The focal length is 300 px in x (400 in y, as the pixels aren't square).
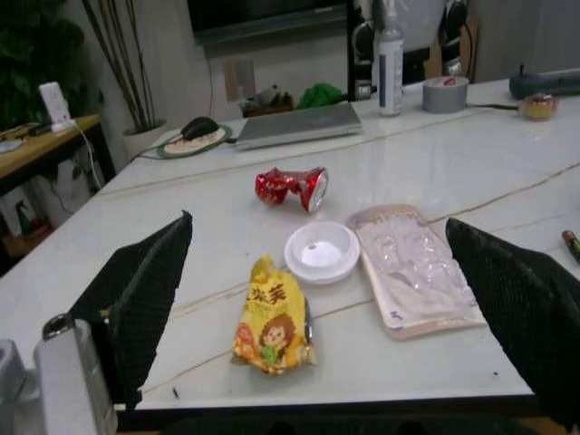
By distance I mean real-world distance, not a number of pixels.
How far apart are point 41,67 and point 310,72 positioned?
78.90 inches

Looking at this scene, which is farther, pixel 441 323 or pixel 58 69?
pixel 58 69

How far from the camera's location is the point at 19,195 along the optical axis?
239.2cm

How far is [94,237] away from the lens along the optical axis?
50.9 centimetres

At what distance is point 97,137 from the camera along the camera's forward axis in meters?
1.566

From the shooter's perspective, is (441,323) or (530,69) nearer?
(441,323)

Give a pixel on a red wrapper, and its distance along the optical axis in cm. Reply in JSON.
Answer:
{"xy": [294, 187], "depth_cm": 46.1}

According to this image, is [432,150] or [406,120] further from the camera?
[406,120]

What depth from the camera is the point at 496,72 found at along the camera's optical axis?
186.3 cm

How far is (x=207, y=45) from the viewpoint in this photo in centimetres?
239.6

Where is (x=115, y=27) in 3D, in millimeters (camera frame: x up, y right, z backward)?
(1070, -1282, -2159)

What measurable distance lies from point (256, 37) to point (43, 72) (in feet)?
5.134

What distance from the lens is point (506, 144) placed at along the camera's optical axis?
546mm

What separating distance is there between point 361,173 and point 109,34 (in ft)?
7.463

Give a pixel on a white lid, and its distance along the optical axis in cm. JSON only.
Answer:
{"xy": [320, 251], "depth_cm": 39.0}

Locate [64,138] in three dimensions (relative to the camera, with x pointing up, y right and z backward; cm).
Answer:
(28.2, -103.0, -134.0)

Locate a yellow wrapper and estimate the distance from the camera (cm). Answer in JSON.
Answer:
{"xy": [272, 326], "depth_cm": 28.5}

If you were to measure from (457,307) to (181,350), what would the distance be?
28.3 centimetres

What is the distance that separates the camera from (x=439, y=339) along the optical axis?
0.891ft

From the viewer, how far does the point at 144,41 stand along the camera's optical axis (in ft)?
7.913
